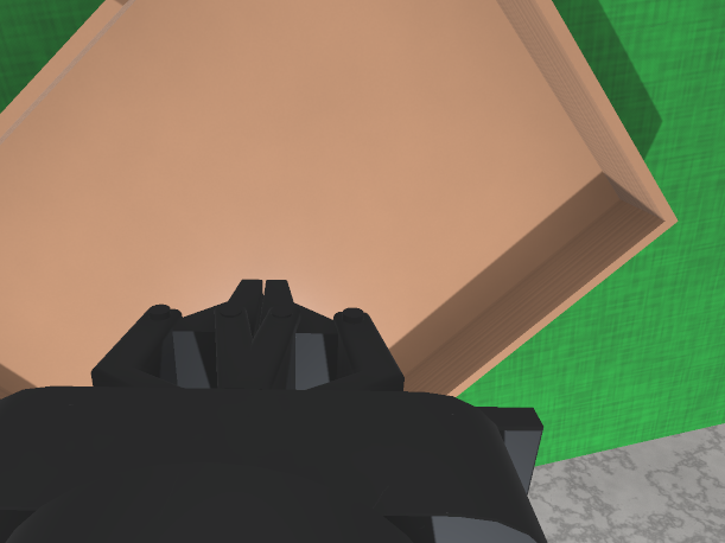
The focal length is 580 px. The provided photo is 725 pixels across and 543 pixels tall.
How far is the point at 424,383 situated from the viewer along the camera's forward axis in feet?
0.840

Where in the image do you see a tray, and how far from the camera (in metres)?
(264, 172), 0.211 metres

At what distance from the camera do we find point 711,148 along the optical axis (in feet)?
0.857

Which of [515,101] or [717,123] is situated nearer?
[515,101]

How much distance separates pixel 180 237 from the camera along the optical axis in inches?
8.39

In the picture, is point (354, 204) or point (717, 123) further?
point (717, 123)

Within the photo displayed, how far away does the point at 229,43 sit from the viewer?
19.0cm

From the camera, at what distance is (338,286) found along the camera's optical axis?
9.42 inches

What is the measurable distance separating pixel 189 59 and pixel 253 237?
0.067 m

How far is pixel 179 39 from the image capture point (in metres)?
0.185

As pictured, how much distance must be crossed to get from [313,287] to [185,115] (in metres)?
0.083

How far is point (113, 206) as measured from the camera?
202mm

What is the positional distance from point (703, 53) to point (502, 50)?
3.37 inches

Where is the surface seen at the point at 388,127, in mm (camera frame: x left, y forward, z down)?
(-9, 217, -53)

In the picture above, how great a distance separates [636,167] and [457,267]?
0.245ft

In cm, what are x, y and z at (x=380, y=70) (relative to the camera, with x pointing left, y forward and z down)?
(-0.6, 20.7, -7.0)

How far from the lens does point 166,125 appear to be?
19.5 centimetres
